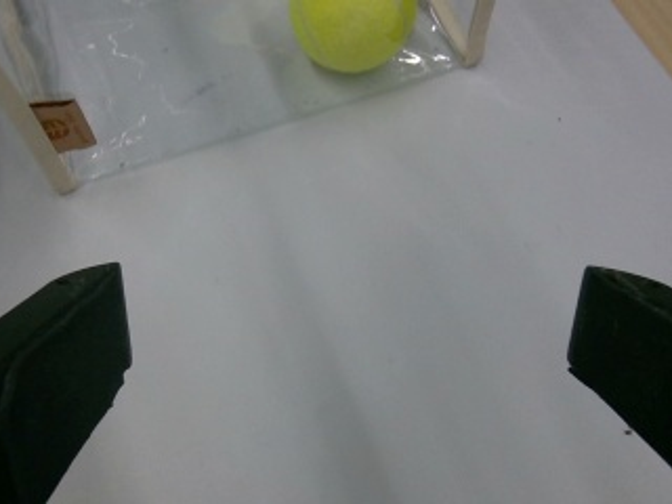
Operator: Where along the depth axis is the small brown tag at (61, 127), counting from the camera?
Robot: It's 0.189 m away.
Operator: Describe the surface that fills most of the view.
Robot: A plain white, smooth-looking surface.
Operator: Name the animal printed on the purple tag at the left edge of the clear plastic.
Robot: The tag is brown, with no clear animal on it.
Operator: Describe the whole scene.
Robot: A clear plastic item with cream-colored edging and a small brown tag lies at the top of a white surface, with a yellow-green tennis ball at its right side. Two dark gripper fingers reach in from the left and right edges, with nothing between them. A bit of wood-colored surface shows in the top right corner.
